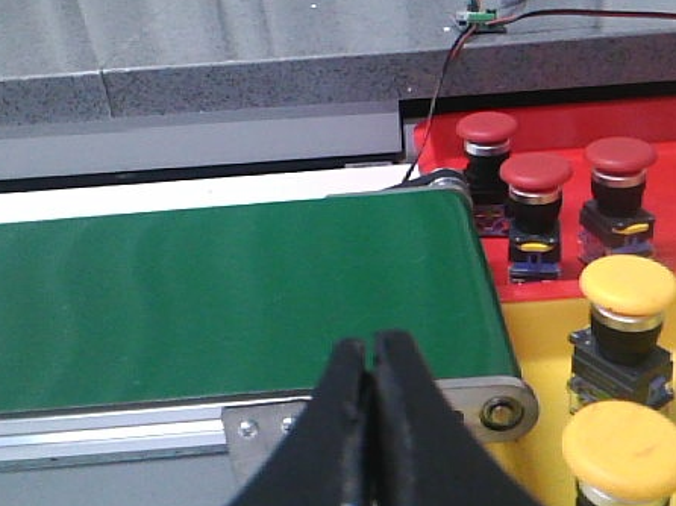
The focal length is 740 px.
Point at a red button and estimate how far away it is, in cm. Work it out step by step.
Pixel: (540, 173)
Edge pixels: (500, 173), (570, 173)
Size in pixels = 570 - 500 = 70 px
Real size ~ 3.6 cm
Depth = focal length * real size / size in pixels = 740 * 3.6 / 70 = 38.1 cm
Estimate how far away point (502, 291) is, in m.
0.381
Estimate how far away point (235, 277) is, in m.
0.343
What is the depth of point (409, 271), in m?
0.337
